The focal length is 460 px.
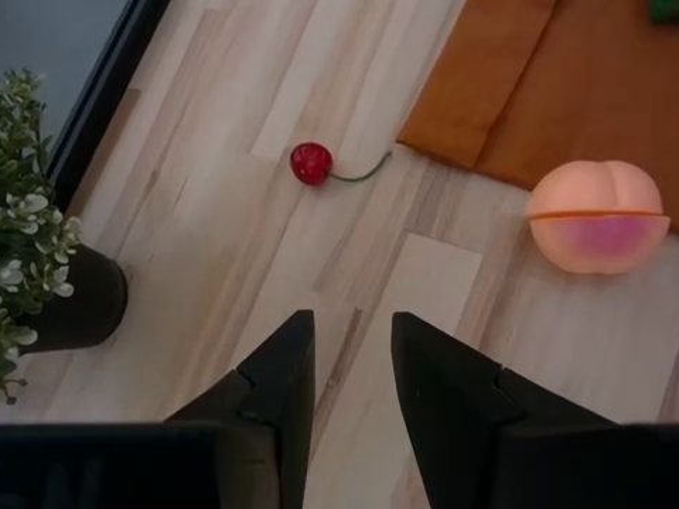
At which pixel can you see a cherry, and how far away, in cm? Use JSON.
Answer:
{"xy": [310, 163], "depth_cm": 27.2}

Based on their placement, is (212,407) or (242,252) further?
(242,252)

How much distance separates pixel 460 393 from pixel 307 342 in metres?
0.03

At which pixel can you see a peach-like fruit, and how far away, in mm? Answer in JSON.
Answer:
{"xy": [596, 217], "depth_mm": 193}

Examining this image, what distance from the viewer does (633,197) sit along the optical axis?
19.2 cm

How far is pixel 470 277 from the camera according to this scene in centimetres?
24.7

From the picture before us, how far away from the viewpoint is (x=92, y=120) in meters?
0.35

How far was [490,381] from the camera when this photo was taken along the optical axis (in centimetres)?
7.2

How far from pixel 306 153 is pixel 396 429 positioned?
0.16 meters

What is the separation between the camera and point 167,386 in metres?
0.28

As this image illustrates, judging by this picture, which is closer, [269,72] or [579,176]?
[579,176]

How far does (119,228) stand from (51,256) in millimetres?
154

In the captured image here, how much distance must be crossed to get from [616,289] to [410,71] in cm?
17.0

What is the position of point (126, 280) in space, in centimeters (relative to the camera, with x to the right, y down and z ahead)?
(-15.1, 1.8, 31.4)

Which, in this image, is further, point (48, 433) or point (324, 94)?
point (324, 94)

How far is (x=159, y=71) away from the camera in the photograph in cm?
35.4

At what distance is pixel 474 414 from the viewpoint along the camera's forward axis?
6.5cm

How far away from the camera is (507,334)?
235 millimetres

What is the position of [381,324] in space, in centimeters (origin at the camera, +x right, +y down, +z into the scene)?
(2.3, 3.9, 25.5)
